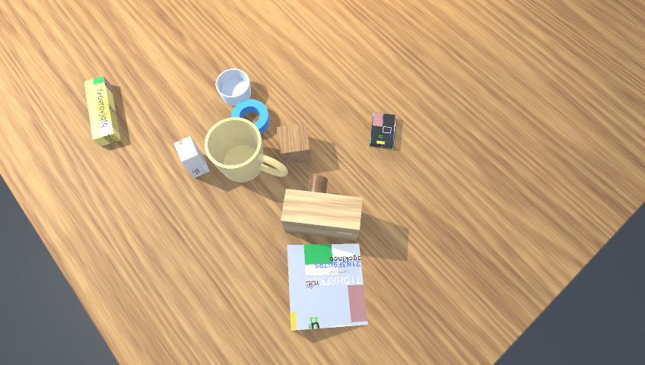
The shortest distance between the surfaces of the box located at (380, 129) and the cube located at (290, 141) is 9.4 centimeters.
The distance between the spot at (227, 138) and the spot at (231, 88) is 10.7 centimeters.
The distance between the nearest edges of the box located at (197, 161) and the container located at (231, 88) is 9.2 centimeters.
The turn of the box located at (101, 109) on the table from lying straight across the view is 72°.
